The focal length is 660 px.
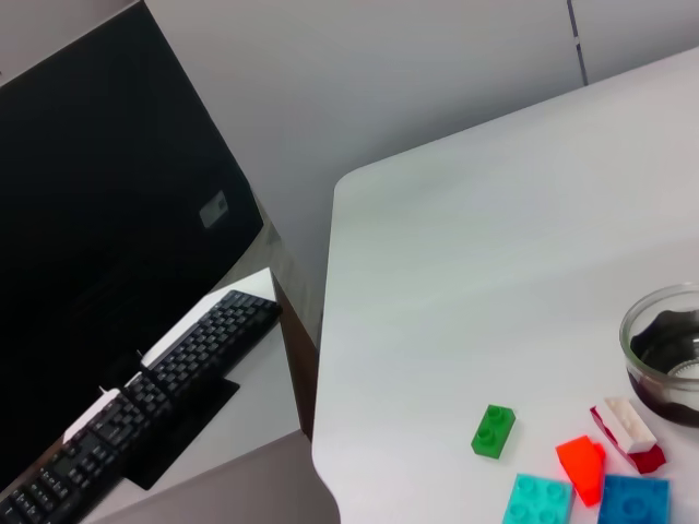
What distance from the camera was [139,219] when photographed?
79.8 cm

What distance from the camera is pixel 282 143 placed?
0.77 metres

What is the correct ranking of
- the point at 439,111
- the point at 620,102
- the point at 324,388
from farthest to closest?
1. the point at 439,111
2. the point at 620,102
3. the point at 324,388

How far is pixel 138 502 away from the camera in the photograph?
76.6 cm

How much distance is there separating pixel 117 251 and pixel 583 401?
0.57 metres

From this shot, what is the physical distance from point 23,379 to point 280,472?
303 millimetres

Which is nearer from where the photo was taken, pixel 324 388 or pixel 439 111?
pixel 324 388

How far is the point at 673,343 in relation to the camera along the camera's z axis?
398 mm

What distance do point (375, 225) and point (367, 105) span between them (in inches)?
6.54

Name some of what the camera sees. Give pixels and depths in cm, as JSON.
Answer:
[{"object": "monitor", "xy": [110, 251], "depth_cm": 77.4}]

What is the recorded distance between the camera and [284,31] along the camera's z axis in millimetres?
691

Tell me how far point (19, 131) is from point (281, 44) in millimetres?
278

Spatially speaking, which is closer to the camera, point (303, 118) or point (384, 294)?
point (384, 294)

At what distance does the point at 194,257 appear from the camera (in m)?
0.88

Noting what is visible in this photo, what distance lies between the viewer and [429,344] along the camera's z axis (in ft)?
1.62

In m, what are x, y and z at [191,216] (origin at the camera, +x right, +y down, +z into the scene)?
(-0.214, -0.065, 0.866)

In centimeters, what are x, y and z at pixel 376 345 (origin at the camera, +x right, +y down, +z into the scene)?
(1.6, 6.2, 51.5)

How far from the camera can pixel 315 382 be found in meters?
0.97
